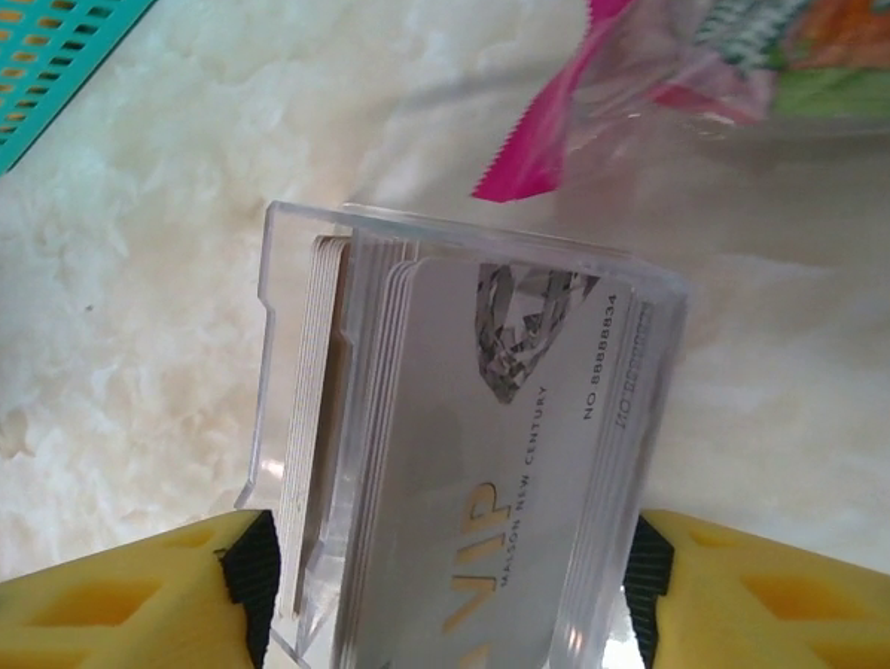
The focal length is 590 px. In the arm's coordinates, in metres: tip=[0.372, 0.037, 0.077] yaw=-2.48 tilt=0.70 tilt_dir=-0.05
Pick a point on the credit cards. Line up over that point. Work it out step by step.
Credit cards: pixel (479, 446)
Going straight down, the gripper lands at: (452, 539)
Gap right in the picture ≈ 0.006 m
Gap up in the picture ≈ 0.016 m
Picture right, in the arm's axes = (cos(yaw), sin(yaw)) = (cos(-2.48), sin(-2.48)) = (-0.789, -0.614)
Picture up, in the arm's axes = (-sin(yaw), cos(yaw)) = (0.614, -0.789)
Move = gap right · picture right + gap up · picture up = 0.006 · (-0.789, -0.614) + 0.016 · (0.614, -0.789) = (0.005, -0.016) m
Target = tip + move = (0.372, 0.037) + (0.005, -0.016) = (0.377, 0.021) m
Distance to move = √(0.005² + (-0.016)²) = 0.017 m
Lined up already (within 0.02 m)? 0.017 < 0.02, so yes
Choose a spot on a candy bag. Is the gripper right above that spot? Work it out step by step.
Candy bag: pixel (746, 30)
Going straight down, the gripper lands at: (452, 539)
Gap right in the picture ≈ 0.038 m
Gap up in the picture ≈ 0.088 m
Picture right, in the arm's axes = (cos(yaw), sin(yaw)) = (cos(-2.48), sin(-2.48)) = (-0.789, -0.614)
Picture up, in the arm's axes = (-sin(yaw), cos(yaw)) = (0.614, -0.789)
Move = gap right · picture right + gap up · picture up = 0.038 · (-0.789, -0.614) + 0.088 · (0.614, -0.789) = (0.024, -0.093) m
Target = tip + move = (0.372, 0.037) + (0.024, -0.093) = (0.396, -0.056) m
Distance to move = √(0.024² + (-0.093)²) = 0.096 m
Lined up (within 0.02 m)? 0.096 ≥ 0.02, so no
